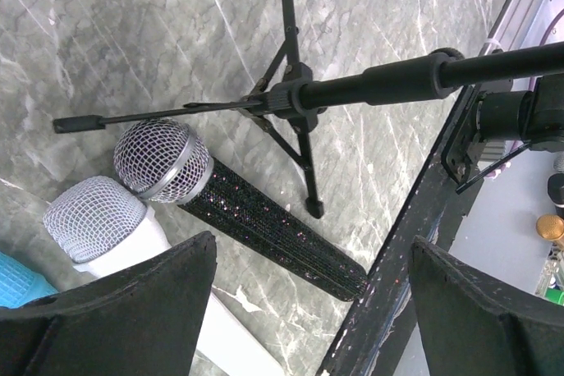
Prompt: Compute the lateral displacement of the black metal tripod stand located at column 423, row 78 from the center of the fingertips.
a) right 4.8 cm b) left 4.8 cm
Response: a)

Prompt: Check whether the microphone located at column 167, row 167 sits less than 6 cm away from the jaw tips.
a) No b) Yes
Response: a)

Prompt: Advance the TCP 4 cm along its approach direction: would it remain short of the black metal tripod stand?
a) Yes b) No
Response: a)

